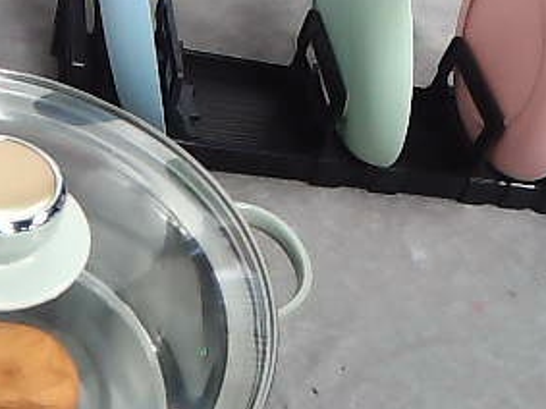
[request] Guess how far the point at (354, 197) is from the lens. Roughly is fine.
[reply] About 67 centimetres.
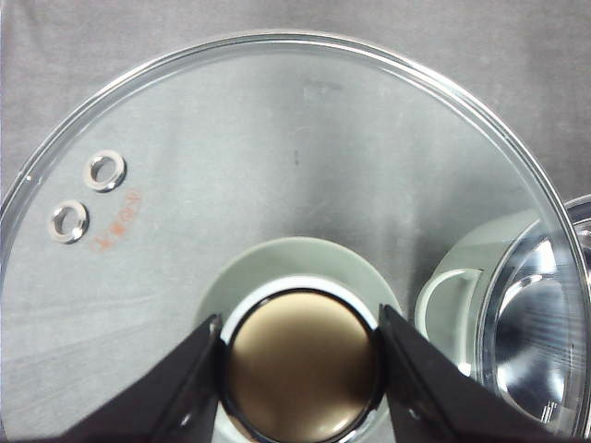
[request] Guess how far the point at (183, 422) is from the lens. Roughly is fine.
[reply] About 9 centimetres.
